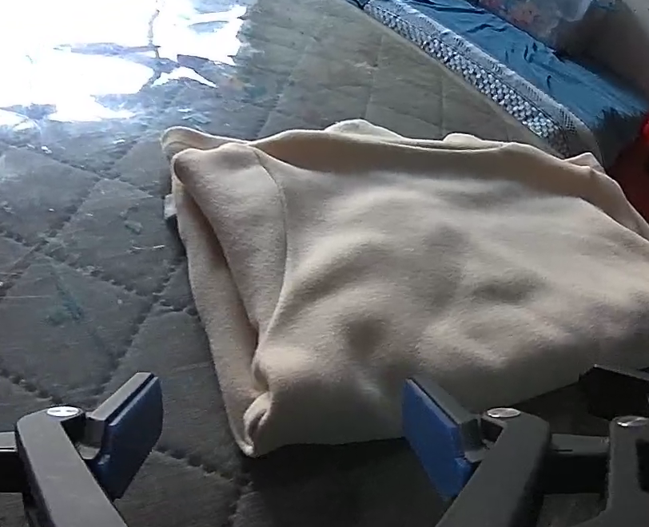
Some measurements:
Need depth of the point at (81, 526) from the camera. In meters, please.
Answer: 0.068 m
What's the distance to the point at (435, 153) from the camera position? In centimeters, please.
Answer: 30.0 cm
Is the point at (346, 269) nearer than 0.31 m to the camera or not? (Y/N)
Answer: Y
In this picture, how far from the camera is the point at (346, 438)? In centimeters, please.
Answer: 17.9 cm
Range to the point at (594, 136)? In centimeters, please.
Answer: 139.3 cm
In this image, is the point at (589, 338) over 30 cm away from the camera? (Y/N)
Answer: N
